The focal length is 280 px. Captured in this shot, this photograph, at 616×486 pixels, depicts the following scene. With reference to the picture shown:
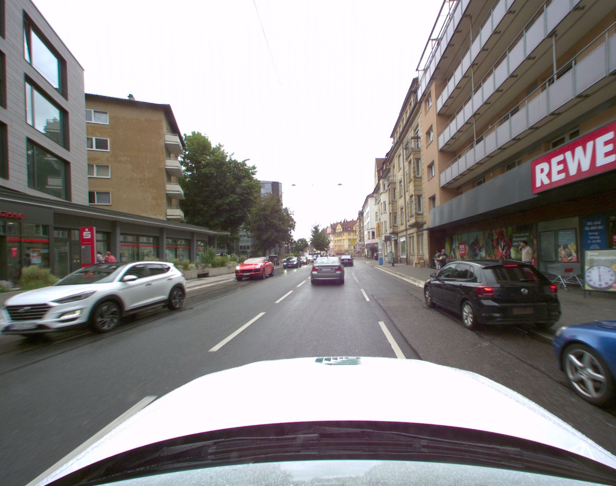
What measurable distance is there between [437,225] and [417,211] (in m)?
6.26

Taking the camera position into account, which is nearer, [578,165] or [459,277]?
[459,277]

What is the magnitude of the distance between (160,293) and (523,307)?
927 cm

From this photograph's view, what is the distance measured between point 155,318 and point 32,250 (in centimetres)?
1262

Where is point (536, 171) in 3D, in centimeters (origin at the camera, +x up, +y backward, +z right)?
(228, -834, 734)

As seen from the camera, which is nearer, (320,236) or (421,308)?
(421,308)

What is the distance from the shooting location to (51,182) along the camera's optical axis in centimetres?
2979

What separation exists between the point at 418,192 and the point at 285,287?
16.6 m

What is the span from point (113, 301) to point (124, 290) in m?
0.35

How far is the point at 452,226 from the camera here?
1999 centimetres

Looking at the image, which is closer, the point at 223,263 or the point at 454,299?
the point at 454,299

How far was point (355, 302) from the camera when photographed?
855 centimetres

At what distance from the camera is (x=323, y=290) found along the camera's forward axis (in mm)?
11539

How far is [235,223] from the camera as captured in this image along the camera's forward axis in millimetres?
43057

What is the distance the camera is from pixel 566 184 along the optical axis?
7.35 metres

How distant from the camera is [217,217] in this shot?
41.1 m

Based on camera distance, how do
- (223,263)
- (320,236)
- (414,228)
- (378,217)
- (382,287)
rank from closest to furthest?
1. (382,287)
2. (414,228)
3. (223,263)
4. (320,236)
5. (378,217)

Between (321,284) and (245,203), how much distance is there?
30464 mm

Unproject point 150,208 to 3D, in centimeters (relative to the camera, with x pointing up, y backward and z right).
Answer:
(353, -3156, -1652)

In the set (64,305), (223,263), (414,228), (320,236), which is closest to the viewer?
(64,305)

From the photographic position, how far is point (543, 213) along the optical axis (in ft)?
34.8

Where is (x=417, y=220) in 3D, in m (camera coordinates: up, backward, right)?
(1.98, -24.11, 9.88)

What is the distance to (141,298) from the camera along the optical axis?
25.9ft
